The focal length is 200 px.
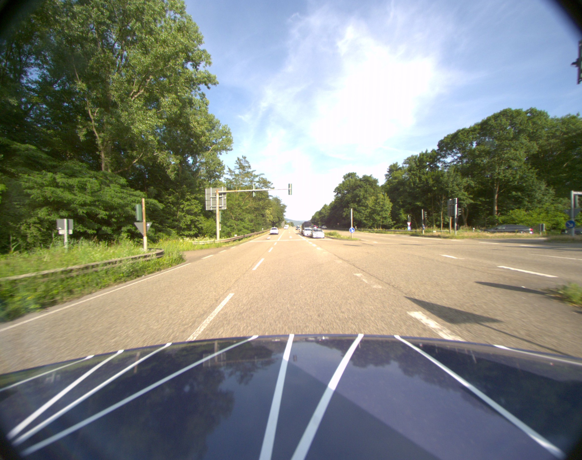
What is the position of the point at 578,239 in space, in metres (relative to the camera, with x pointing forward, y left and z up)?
(13.54, -19.01, -0.51)

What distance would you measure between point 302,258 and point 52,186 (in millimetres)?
21161

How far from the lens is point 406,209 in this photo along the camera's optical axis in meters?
54.9

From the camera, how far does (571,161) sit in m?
38.6

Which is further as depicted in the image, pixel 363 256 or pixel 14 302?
pixel 363 256

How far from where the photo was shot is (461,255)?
397 inches

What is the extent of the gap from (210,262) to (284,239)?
56.9 ft

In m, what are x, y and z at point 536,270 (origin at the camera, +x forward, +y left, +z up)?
(6.71, -8.03, -1.25)

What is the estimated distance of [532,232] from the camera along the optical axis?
20835mm

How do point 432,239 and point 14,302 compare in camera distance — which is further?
point 432,239

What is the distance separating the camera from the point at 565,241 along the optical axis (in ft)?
44.6

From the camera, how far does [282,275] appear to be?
7441mm

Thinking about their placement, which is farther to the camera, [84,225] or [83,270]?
[84,225]

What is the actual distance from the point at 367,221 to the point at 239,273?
51906mm

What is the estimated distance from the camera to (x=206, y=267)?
9669mm

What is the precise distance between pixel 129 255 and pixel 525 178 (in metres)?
68.6

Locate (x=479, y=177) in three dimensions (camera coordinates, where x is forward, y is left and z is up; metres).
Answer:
(42.37, -38.85, 11.43)

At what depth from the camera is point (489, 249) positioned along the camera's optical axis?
11.8 m

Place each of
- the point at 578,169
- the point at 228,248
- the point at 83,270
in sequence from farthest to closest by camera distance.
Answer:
the point at 578,169, the point at 228,248, the point at 83,270

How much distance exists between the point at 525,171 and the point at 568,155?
10.9 metres

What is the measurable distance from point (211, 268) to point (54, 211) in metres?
18.0

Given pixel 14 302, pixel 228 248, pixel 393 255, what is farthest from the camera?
pixel 228 248

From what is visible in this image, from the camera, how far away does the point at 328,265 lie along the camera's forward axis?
29.2 feet
